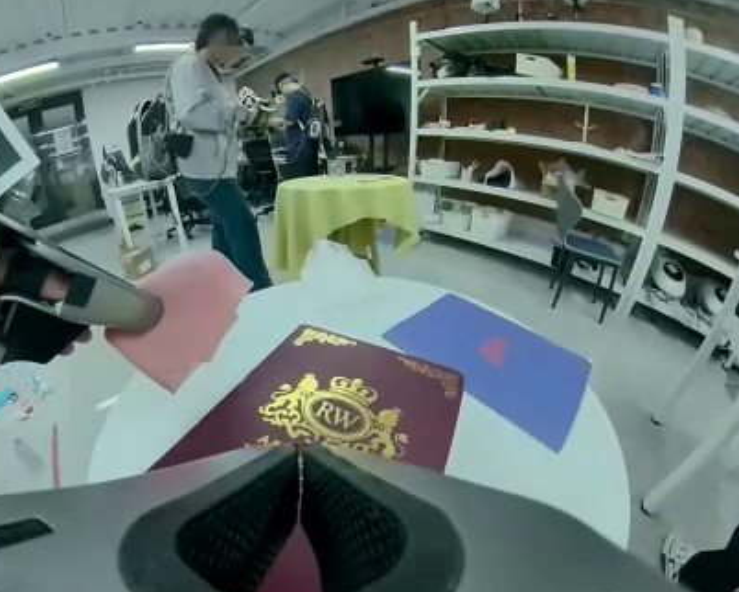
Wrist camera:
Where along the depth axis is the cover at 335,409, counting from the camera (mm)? 180 millimetres.
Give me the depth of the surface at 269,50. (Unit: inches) 142.2 inches.
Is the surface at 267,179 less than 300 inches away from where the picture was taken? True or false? True.
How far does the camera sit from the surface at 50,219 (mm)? 2862 millimetres.
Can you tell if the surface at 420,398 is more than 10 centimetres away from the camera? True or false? True.
